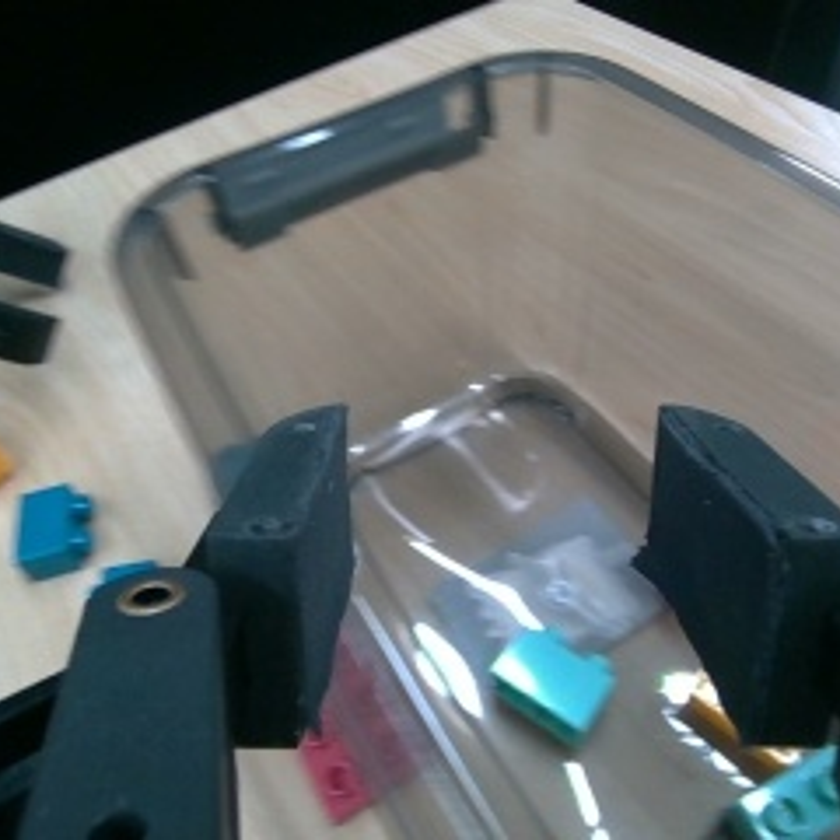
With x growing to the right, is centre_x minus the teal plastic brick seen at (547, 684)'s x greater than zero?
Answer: No
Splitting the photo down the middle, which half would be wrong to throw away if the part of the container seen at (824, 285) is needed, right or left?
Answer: Right
